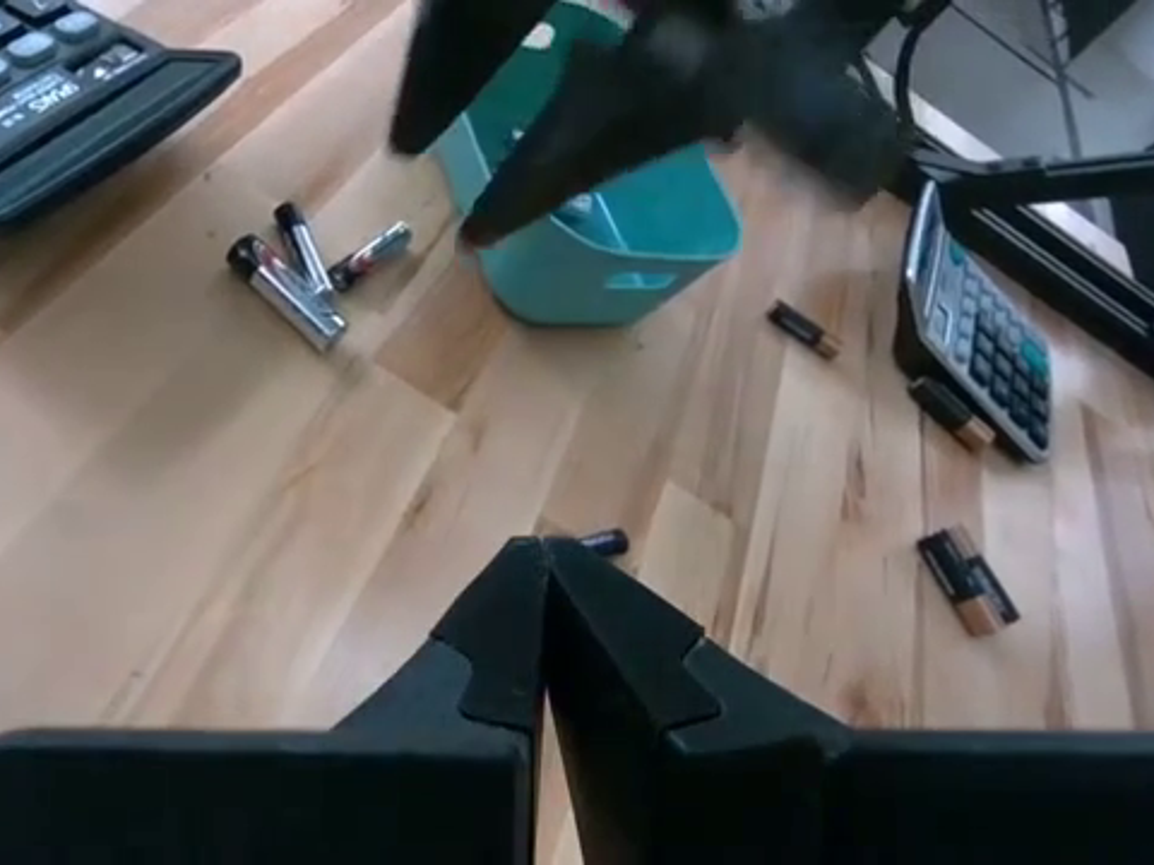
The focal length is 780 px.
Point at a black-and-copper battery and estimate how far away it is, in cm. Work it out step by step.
Location: (962, 573)
Opposite edges: (938, 532), (998, 630)
Apparent size = sqrt((998 - 938)^2 + (630 - 532)^2) = 115 px
Actual size ≈ 4.9 cm
Distance = focal length * actual size / apparent size = 780 * 4.9 / 115 = 33.2 cm
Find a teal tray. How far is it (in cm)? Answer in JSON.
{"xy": [587, 267], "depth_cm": 29.8}
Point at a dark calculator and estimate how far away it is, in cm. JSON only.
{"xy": [972, 344], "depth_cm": 43.4}
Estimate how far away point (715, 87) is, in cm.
16.2
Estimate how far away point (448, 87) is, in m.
0.238
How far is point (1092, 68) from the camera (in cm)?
402.1
